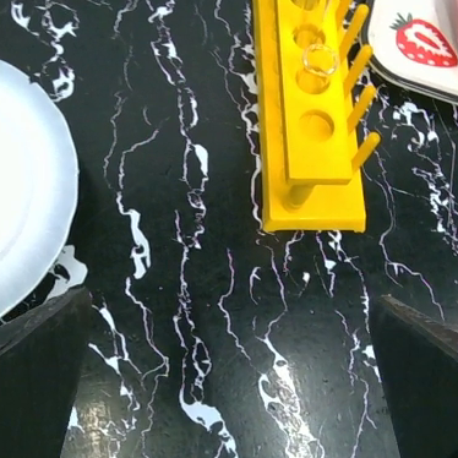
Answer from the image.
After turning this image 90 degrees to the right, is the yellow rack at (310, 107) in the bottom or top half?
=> Bottom
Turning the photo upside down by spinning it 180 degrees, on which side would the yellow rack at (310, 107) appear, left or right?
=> Left
